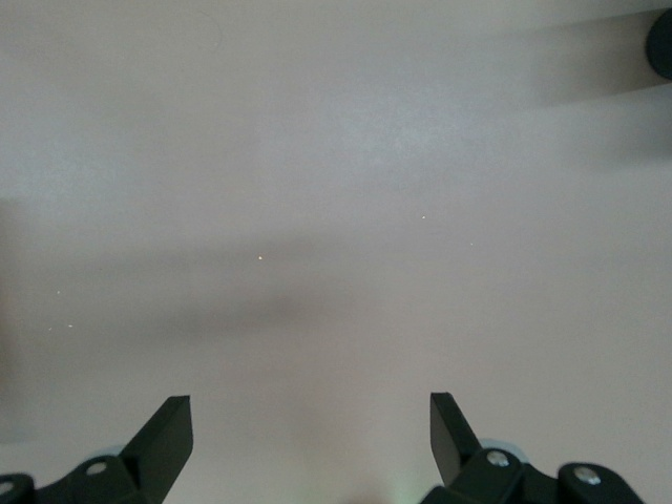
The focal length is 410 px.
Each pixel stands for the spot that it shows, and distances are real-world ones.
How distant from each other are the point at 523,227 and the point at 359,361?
317mm

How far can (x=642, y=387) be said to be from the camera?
2.082 ft

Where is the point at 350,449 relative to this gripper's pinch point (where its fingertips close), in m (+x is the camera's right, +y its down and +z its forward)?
(0.030, 0.259, 0.493)

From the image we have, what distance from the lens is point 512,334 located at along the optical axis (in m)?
0.62

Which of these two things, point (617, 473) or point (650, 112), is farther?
point (617, 473)

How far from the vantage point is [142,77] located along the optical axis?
55.8 centimetres

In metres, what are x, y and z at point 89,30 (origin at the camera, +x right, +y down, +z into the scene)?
(-0.339, -0.303, 0.548)

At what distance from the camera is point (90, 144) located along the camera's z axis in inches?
22.62

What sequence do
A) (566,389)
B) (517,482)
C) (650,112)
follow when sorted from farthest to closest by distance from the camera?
(566,389) > (650,112) > (517,482)

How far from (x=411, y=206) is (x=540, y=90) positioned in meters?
0.24

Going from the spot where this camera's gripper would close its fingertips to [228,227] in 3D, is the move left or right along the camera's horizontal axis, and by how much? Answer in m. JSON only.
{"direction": "left", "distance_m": 0.150}

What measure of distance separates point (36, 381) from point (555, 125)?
87.8 cm

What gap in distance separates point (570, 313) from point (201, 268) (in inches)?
22.15

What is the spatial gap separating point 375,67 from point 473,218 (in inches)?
9.96

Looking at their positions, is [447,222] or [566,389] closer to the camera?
[447,222]

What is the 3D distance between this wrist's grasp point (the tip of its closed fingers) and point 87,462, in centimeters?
8.1

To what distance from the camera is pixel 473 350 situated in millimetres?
625

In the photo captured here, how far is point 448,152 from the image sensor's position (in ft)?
1.88

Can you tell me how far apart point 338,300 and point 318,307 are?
0.104 ft

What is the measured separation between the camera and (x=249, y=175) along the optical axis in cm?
58.2

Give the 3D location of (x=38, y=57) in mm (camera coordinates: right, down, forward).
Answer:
(-413, -270, 554)

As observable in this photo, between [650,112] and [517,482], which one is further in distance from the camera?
[650,112]

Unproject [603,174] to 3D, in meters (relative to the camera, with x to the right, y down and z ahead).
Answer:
(0.379, -0.113, 0.576)

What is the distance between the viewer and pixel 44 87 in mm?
561

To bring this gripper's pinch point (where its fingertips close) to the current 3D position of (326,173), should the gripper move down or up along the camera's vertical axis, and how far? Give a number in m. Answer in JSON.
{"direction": "up", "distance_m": 0.174}

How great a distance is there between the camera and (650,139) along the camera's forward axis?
567 millimetres

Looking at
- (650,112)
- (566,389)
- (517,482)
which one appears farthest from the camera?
(566,389)
